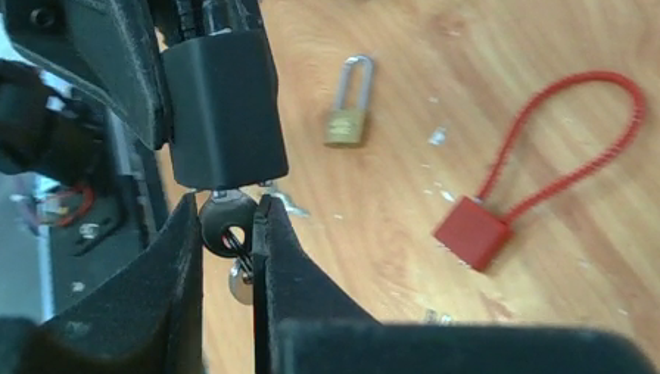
Q1. is the camera less than 300 mm away from point (245, 55)
A1. yes

Q2. Compute the norm of the vector from point (355, 27) to point (196, 301).
A2. 436 mm

Q3. How far away does point (585, 326) sit from the point where this was shot?
A3. 343 mm

Q4. depth check: point (146, 62) beyond point (392, 223)?
A4. no

Q5. How far does the camera sit from point (355, 27)?
A5. 498 mm

